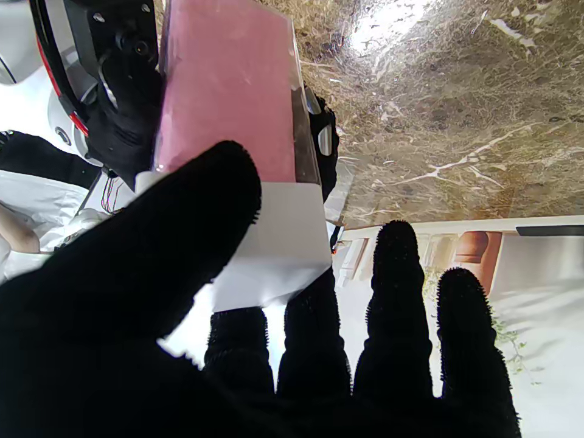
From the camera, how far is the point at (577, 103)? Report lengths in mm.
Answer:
289 millimetres
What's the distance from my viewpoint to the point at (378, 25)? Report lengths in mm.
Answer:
293 millimetres
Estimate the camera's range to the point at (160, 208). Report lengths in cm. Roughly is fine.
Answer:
7 centimetres
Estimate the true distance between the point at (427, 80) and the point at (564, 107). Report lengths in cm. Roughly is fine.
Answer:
12 centimetres
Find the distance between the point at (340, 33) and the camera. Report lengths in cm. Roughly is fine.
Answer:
32 centimetres
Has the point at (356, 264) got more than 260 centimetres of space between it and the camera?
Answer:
no
